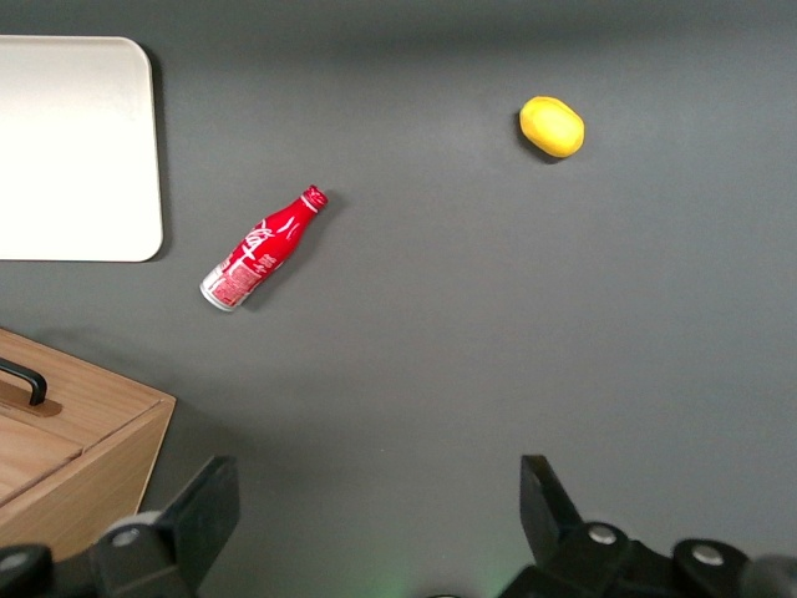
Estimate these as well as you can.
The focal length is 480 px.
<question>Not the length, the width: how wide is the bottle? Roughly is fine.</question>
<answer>52 millimeters</answer>
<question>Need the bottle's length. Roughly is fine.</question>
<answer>189 millimeters</answer>
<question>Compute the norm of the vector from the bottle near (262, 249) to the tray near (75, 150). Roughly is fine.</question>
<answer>282 millimeters</answer>
